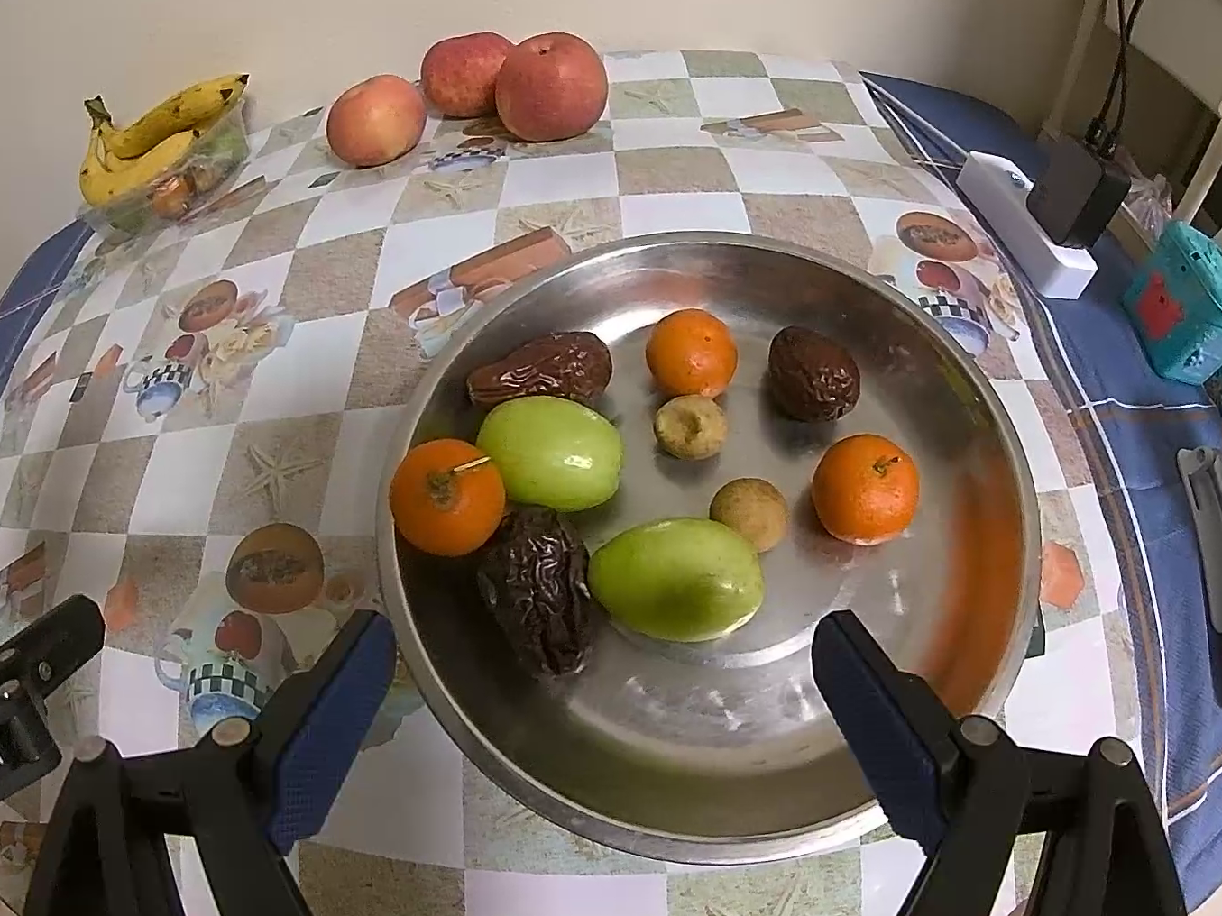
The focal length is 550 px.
<question>Would the wrinkled dark date @ <535, 563> be too wide to fit between fingers spread 60 mm apart?
Options: No | Yes</question>
<answer>No</answer>
<question>where is the wrinkled dark date @ <535, 563> relative to the green fruit @ <680, 579> in camera left/right, up/down, forward/back terms?
Options: left: 42 mm, then up: 3 mm, then forward: 10 mm | right: 42 mm, then up: 3 mm, then forward: 10 mm</question>
<answer>left: 42 mm, then up: 3 mm, then forward: 10 mm</answer>
<question>Considering only the vertical axis of the image, is the green fruit @ <680, 579> down or up from the metal bowl @ <675, 750>?
Options: up | down</question>
<answer>up</answer>
